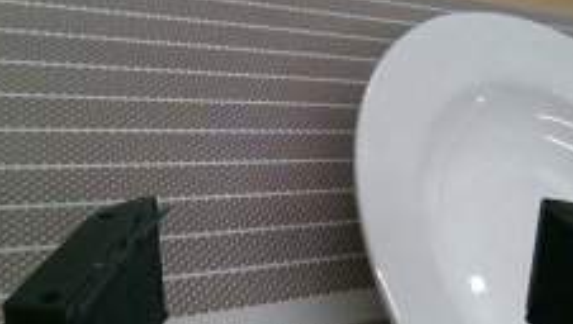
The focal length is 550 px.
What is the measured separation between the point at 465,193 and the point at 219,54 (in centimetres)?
11.0

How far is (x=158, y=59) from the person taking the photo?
20.3 cm

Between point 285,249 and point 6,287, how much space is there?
0.272 feet

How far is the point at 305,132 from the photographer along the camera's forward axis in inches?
8.36

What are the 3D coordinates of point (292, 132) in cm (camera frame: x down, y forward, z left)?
(-1.1, 21.0, -0.3)

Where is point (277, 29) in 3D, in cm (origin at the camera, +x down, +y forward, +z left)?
(-5.5, 23.6, 0.4)

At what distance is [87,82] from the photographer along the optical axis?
7.32 inches

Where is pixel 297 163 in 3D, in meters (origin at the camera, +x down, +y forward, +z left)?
(0.001, 0.203, -0.004)

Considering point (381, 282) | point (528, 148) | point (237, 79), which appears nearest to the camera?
point (381, 282)

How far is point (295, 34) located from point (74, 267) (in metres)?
0.18

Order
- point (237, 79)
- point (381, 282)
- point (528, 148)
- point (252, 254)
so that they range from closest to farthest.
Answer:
point (381, 282)
point (252, 254)
point (237, 79)
point (528, 148)

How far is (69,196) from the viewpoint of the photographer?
16.3cm

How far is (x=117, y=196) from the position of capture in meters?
0.17

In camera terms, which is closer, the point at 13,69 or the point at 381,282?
the point at 381,282

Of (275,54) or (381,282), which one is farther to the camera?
(275,54)

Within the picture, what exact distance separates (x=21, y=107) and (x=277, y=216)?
0.09 metres

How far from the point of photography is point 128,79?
0.19 meters

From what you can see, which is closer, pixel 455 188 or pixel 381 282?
pixel 381 282

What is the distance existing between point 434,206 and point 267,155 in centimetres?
6.5

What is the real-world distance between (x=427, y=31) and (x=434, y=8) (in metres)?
0.09

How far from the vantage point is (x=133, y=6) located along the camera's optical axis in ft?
0.69

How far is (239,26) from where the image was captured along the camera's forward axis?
0.747 feet

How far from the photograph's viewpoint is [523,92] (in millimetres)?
234
